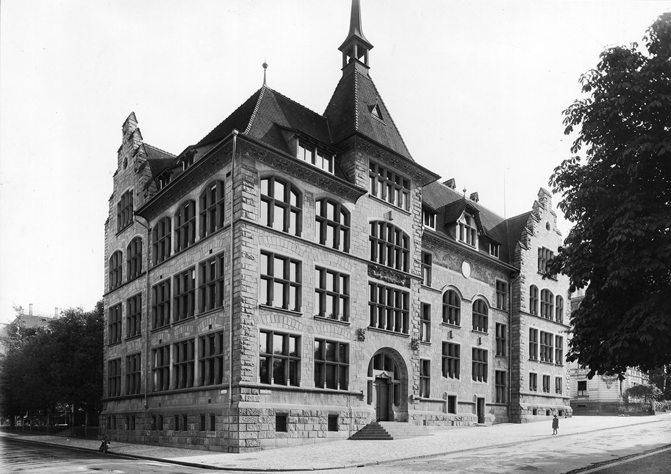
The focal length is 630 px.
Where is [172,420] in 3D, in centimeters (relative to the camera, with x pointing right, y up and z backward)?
(-809, -911, -3119)

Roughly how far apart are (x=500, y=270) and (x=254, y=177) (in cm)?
2426

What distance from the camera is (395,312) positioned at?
114 feet

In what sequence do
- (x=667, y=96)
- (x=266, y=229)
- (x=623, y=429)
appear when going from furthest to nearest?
(x=623, y=429), (x=266, y=229), (x=667, y=96)

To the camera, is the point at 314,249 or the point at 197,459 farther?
the point at 314,249

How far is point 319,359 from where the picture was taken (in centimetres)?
2969

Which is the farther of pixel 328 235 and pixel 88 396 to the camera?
pixel 88 396

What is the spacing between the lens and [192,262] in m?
31.3

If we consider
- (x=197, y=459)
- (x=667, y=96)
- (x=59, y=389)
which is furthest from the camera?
(x=59, y=389)

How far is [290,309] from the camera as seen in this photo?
94.2ft

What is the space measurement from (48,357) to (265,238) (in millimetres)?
28903

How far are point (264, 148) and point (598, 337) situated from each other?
1576cm

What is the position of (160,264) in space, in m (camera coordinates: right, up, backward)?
(-9.80, -1.55, -35.06)

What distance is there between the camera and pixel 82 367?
4788cm

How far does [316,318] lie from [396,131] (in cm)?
1310

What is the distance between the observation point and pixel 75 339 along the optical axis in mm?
48750

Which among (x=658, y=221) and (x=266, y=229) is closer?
(x=658, y=221)

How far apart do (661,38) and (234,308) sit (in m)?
18.7

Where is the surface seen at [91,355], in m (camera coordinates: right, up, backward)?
(-18.81, -9.13, -48.28)

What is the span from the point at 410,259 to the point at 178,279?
12925 mm

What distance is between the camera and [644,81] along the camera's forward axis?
18.5m

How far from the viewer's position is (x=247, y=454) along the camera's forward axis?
81.5 ft

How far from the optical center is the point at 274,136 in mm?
30062
